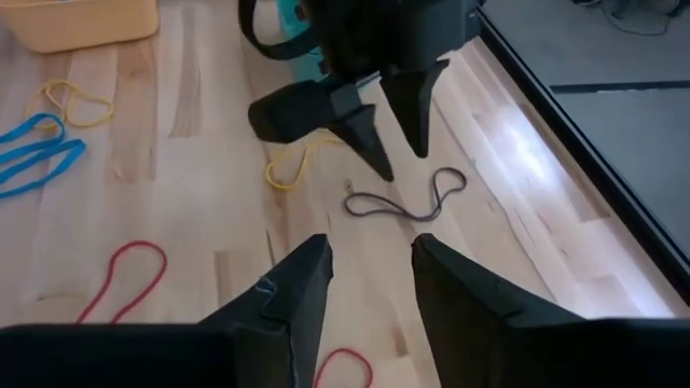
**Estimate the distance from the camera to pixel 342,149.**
36.4 cm.

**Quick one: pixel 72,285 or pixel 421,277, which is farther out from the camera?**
Pixel 72,285.

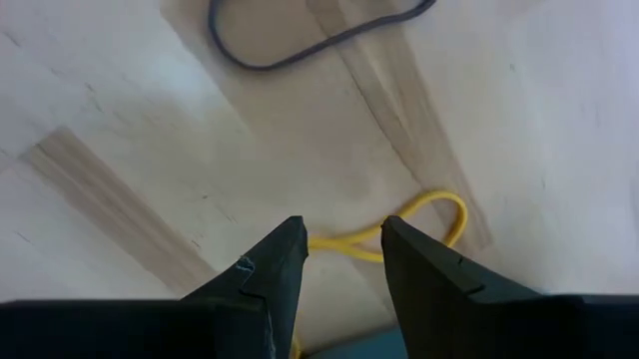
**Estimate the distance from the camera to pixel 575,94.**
12.1 cm.

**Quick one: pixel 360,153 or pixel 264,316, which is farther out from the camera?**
Pixel 360,153.

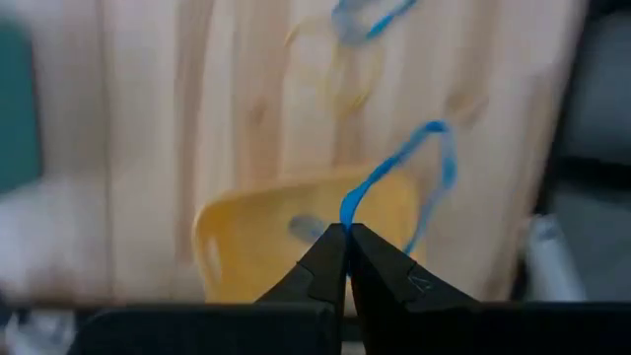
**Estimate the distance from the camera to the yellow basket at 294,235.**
28.7 cm.

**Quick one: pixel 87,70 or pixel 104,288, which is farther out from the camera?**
Pixel 104,288.

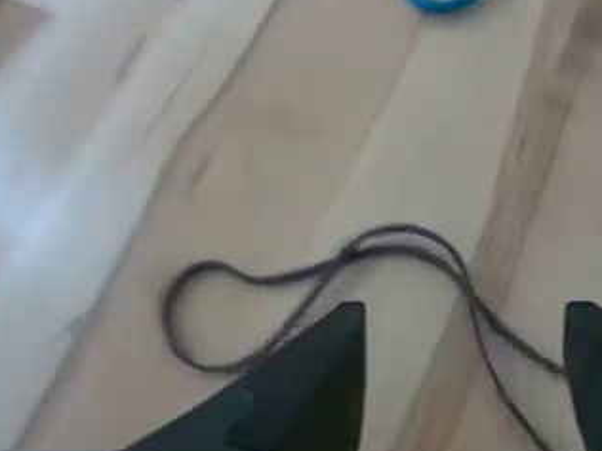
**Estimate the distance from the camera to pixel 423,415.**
15.1 cm.

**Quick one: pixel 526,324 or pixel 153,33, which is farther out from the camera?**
Pixel 153,33.

